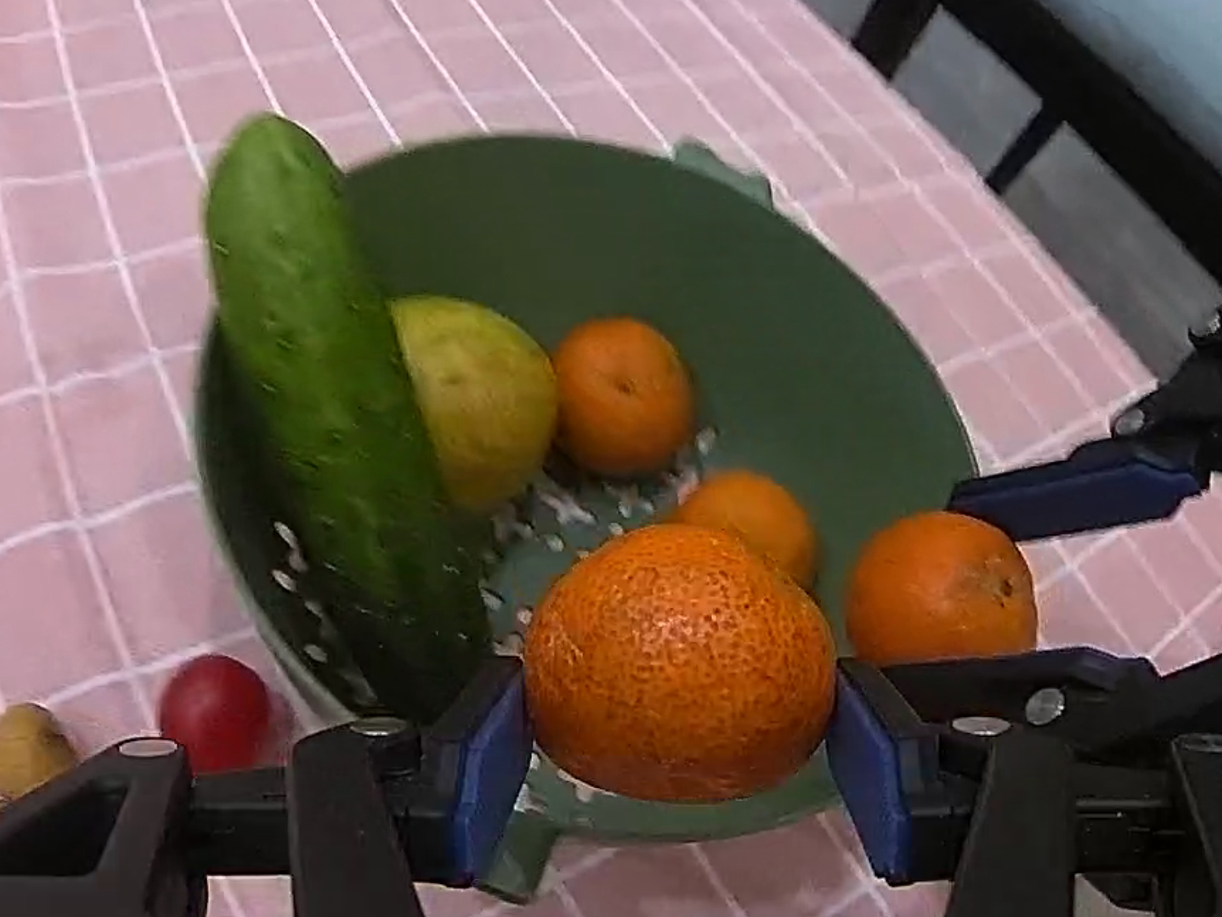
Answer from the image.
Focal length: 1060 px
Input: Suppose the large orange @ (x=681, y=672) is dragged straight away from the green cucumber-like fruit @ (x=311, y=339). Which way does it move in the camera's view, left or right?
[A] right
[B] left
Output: [A]
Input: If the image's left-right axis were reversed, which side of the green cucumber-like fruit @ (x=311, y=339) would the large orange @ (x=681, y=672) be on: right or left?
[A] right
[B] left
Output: [B]
